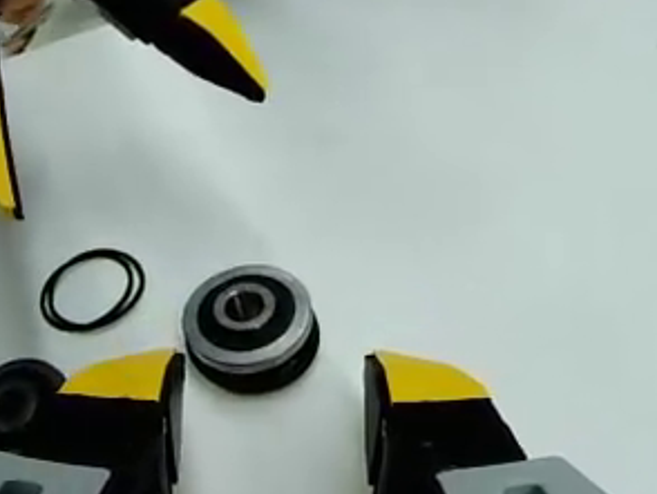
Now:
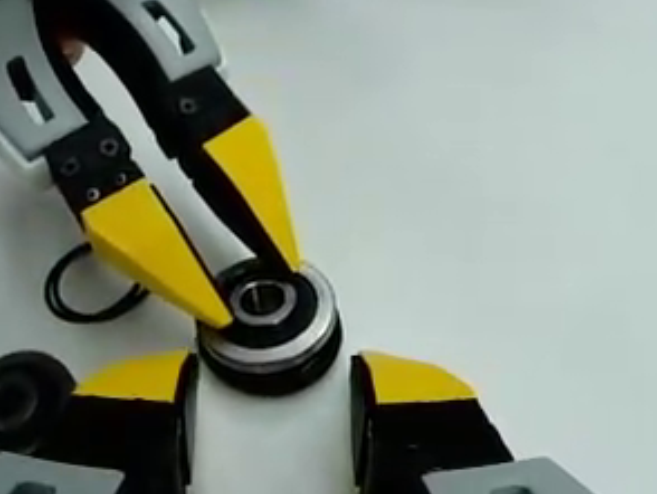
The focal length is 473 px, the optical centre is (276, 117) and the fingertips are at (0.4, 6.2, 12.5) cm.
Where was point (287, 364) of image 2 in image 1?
[268, 364]
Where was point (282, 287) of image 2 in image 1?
[262, 293]
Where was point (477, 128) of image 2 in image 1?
[454, 134]
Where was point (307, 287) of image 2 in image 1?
[285, 293]
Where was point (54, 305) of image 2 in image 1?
[50, 315]
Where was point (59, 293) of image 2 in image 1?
[54, 304]
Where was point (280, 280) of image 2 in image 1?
[260, 287]
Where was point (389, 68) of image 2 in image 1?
[371, 75]
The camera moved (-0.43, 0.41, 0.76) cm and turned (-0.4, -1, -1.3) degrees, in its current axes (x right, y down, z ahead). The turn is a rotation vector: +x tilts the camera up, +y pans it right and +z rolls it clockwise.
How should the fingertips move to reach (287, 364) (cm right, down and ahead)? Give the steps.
In image 1: (268, 364)
Lens distortion: too large to triangulate
Estimated depth ≈ 11.5 cm
Right of the camera ≈ 0.3 cm
Down from the camera ≈ 6.6 cm
From the fingertips = (right, down, depth) − fingertips = (0.3, 6.6, 11.5) − (0.4, 6.2, 12.5) = (-0.1, 0.4, -1.0) cm
Would closing now pinch that exact spot? yes
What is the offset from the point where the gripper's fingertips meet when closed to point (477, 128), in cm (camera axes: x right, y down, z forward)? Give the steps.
In image 1: (454, 134)
Lens distortion: too large to triangulate
Estimated depth ≈ 23.0 cm
Right of the camera ≈ 10.4 cm
Down from the camera ≈ 0.5 cm
From the fingertips = (right, down, depth) − fingertips = (10.4, 0.5, 23.0) − (0.4, 6.2, 12.5) = (10.0, -5.7, 10.5) cm
Would closing now pinch that exact spot? no
